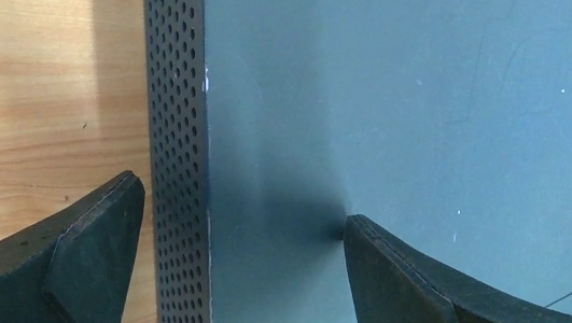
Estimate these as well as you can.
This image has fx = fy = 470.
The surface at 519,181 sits 8.5 in from the camera.
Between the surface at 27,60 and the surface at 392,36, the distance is 4.4 in.
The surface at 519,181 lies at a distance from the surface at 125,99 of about 6.8 in.
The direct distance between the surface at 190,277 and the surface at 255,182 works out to 1.4 in.
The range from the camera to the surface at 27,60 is 5.0 in.
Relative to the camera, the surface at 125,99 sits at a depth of 5.7 in.
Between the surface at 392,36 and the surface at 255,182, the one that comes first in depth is the surface at 255,182.
